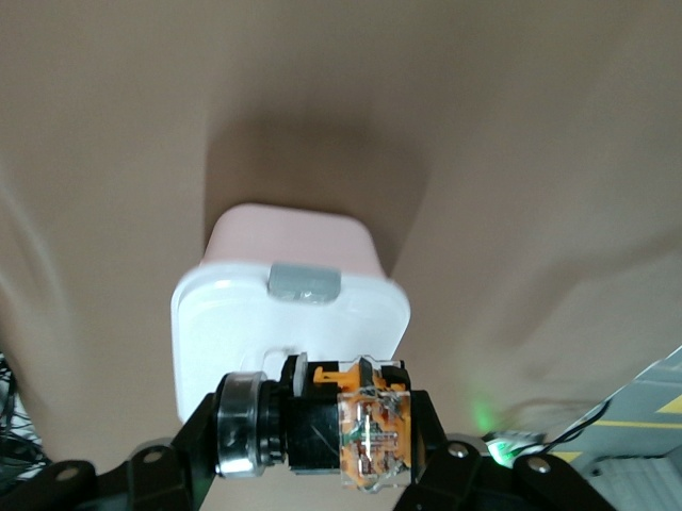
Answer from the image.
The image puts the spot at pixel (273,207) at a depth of 19.6 in.
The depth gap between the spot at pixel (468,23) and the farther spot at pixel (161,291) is 8.0 in.
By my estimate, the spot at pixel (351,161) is 18.5 in from the camera.
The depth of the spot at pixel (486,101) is 17.0 in.
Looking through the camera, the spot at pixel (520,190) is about 20.3 in away.
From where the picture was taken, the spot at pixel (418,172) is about 19.1 in away.
